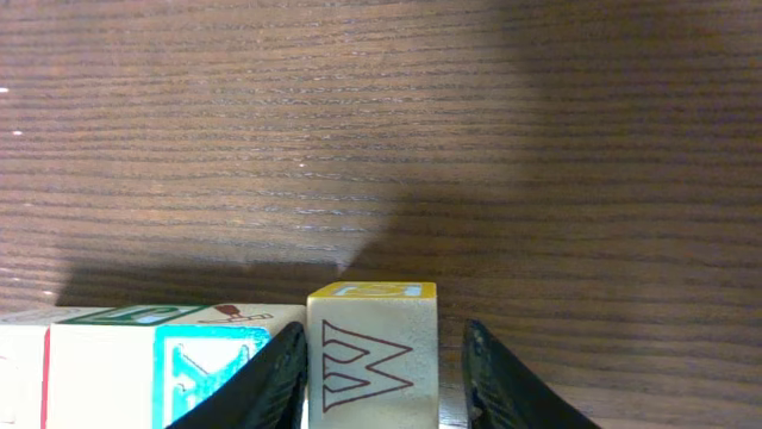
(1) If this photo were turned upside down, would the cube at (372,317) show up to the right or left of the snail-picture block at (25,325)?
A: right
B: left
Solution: B
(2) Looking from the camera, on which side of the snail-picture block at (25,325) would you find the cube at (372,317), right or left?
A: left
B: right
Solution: B
